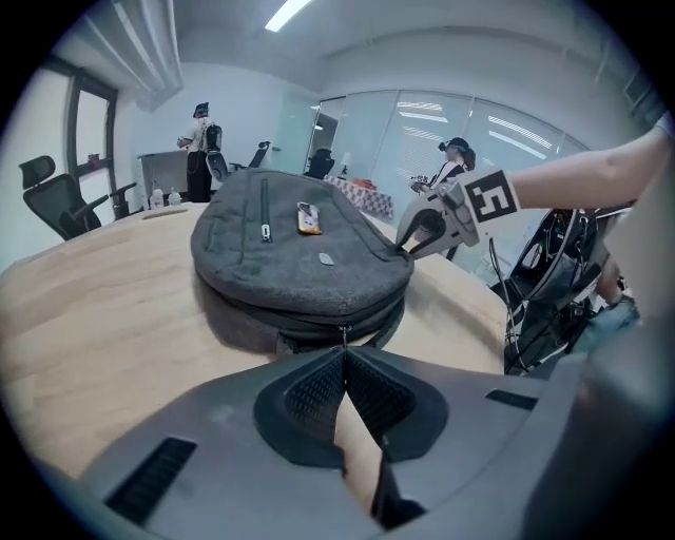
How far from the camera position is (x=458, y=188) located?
0.159 meters

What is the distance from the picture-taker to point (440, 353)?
174 millimetres

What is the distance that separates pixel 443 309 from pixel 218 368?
1.070 feet

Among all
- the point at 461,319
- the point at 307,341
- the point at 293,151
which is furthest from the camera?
the point at 293,151

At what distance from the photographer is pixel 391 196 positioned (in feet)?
6.736

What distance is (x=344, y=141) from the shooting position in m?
2.333

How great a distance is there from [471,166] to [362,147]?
1.613 meters

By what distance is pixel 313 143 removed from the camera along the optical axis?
2.871 m

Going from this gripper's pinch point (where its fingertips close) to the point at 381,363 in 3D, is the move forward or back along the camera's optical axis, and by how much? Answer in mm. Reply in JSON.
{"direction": "back", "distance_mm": 32}

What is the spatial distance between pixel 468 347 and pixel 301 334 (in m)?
0.250

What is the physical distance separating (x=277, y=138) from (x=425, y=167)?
277.9cm

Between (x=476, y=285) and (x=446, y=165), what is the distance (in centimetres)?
187.2

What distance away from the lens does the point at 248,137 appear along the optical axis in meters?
2.168

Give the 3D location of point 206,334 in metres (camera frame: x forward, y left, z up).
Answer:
(0.117, 0.125, -0.060)

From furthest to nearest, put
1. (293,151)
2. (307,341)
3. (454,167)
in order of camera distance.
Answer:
(293,151), (454,167), (307,341)

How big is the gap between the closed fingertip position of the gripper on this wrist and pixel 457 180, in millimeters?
219

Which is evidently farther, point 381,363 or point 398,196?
point 398,196

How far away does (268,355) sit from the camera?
133 mm

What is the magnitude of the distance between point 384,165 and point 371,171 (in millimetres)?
221

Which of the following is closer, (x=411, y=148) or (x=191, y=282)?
(x=191, y=282)

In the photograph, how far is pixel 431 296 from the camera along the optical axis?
0.907 feet

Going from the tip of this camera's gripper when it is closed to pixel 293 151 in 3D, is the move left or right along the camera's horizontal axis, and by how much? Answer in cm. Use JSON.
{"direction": "left", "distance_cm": 99.8}

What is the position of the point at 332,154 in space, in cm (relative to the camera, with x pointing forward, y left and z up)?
(257.5, 14.3, 214.5)

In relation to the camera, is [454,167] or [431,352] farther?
[454,167]

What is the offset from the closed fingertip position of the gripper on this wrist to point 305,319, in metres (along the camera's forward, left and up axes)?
(0.021, 0.038, 0.012)

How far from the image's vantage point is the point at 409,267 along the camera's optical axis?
0.230 metres

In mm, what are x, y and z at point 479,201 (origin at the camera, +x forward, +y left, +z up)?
(147, -167, 82)
